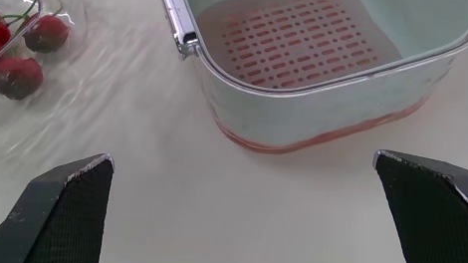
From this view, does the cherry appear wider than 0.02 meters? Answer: yes
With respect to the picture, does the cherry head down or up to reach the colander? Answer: up
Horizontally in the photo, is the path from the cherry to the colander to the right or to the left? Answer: right
